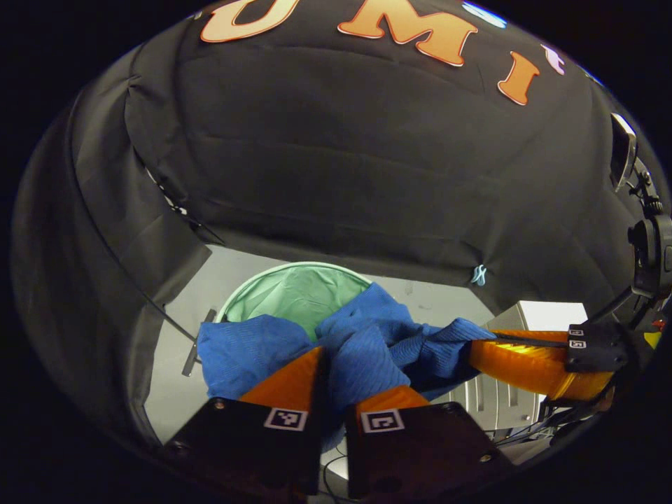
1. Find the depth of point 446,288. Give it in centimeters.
101.2
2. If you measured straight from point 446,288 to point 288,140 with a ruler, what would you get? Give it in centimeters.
100.3
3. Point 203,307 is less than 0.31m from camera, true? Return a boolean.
False
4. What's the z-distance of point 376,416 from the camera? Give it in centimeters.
7.0
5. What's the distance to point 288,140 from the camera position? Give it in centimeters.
50.0
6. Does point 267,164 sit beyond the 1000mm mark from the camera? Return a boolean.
False
